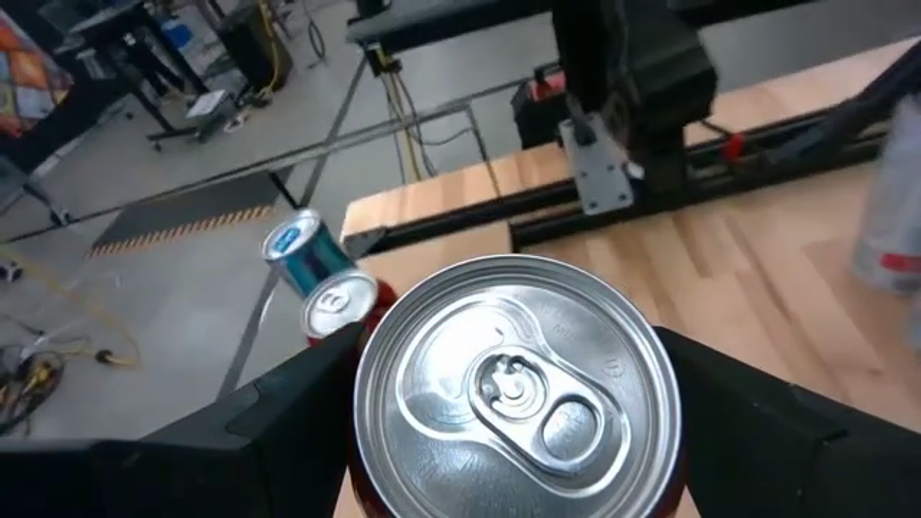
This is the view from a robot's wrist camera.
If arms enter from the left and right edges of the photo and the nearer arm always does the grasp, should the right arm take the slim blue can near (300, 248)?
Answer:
no
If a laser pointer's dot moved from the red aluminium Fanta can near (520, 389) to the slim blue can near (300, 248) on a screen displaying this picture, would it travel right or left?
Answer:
left
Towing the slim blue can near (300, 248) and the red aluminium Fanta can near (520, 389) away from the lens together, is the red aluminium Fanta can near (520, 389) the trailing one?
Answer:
yes
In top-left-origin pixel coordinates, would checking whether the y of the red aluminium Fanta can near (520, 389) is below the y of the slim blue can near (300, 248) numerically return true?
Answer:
no
